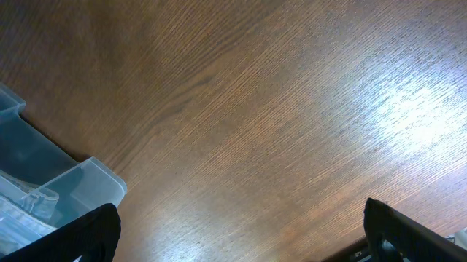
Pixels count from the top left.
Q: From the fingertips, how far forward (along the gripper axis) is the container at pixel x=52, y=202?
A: 5.1 in from the fingertips.
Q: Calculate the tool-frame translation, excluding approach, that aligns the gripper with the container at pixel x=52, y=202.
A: The sideways and vertical offset from the gripper's axis to the container at pixel x=52, y=202 is 7.9 in left and 4.4 in down.
